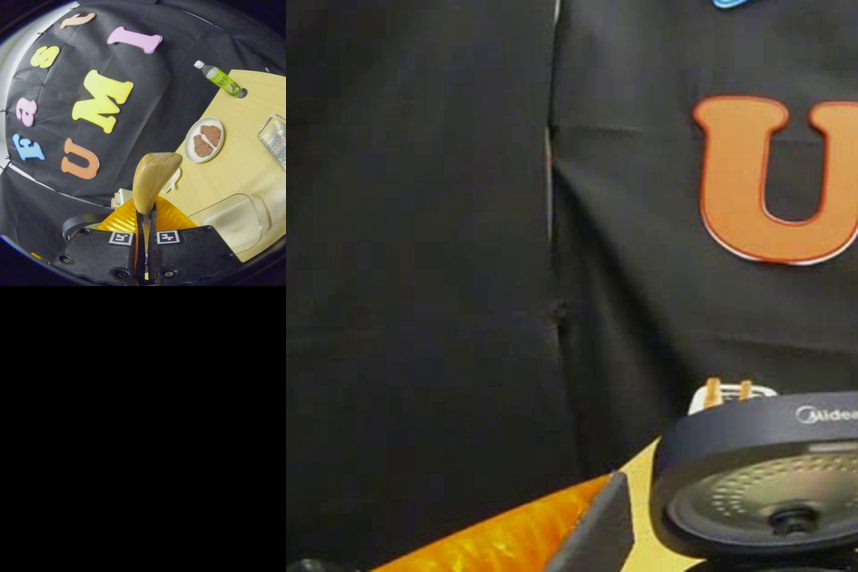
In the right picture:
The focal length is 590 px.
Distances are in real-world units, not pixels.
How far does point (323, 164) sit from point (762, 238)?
2.213 feet

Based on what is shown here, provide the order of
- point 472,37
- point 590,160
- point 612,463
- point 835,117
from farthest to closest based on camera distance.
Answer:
1. point 612,463
2. point 590,160
3. point 472,37
4. point 835,117

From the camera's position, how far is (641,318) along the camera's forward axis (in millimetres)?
1007

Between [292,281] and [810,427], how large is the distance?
71.8 centimetres

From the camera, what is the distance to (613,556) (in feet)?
0.446

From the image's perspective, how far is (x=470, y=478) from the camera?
993 millimetres

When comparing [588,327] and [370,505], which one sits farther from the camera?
[588,327]

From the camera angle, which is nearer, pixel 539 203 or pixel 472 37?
pixel 472 37

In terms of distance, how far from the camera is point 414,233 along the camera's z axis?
0.873 meters

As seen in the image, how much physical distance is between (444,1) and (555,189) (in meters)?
0.420

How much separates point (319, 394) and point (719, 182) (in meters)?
0.726

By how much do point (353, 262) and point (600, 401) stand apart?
54.2 cm

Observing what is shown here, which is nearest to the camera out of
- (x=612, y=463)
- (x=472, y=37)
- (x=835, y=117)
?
(x=835, y=117)

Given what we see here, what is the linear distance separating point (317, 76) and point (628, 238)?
0.583 metres

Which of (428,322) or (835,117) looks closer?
(835,117)

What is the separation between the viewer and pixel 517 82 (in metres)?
0.932

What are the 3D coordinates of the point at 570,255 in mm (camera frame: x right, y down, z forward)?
(-4, -62, 1046)

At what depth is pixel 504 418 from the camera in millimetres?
1029

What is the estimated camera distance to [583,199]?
1.001 m

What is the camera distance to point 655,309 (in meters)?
0.977

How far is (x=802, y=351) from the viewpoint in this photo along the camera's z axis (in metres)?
0.862

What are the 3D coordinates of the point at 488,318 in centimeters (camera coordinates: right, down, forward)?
(-14.5, 6.3, 98.5)

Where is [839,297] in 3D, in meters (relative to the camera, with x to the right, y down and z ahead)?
(0.402, 0.023, 0.814)
